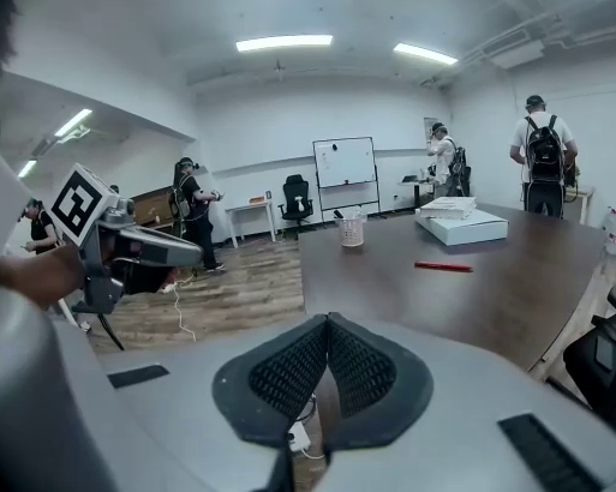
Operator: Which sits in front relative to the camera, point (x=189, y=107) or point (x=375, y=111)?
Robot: point (x=189, y=107)
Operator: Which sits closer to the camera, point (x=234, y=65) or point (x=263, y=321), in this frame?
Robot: point (x=263, y=321)
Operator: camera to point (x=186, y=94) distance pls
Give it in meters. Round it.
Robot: 2.3 m
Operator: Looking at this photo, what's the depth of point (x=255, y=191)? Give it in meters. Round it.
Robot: 3.5 m
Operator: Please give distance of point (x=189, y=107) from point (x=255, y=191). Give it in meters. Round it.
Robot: 2.0 m
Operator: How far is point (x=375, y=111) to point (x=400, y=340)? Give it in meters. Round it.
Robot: 4.1 m
